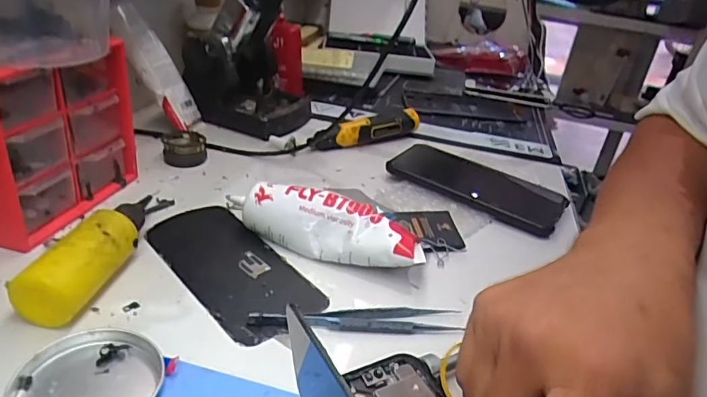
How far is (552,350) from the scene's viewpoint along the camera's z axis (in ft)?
0.634

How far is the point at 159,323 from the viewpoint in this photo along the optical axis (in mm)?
299

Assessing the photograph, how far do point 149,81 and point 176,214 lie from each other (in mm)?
189

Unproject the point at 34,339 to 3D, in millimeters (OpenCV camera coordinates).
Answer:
(-175, 77, 278)

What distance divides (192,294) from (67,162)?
0.490ft

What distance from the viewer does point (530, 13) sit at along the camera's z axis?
0.922m

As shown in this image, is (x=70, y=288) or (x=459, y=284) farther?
(x=459, y=284)

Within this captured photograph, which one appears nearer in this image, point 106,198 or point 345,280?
point 345,280

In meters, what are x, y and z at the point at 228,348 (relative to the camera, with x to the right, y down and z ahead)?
(-0.072, 0.086, 0.289)

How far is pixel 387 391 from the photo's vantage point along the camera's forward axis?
0.252m

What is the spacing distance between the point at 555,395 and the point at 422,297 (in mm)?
159

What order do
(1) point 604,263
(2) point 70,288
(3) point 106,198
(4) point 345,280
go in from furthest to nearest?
(3) point 106,198 → (4) point 345,280 → (2) point 70,288 → (1) point 604,263

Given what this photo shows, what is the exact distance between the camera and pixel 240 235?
1.236ft

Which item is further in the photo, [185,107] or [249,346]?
[185,107]

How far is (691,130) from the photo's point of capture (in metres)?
0.354

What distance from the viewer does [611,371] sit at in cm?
18.3

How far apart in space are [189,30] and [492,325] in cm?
57.7

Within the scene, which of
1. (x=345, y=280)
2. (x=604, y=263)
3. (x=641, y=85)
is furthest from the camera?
(x=641, y=85)

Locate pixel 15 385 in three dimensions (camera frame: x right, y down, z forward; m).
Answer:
(-0.160, 0.089, 0.240)

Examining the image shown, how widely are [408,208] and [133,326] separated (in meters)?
0.233

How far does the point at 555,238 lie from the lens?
42.3 cm

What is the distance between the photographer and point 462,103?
0.729 metres

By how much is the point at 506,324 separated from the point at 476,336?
0.084 ft
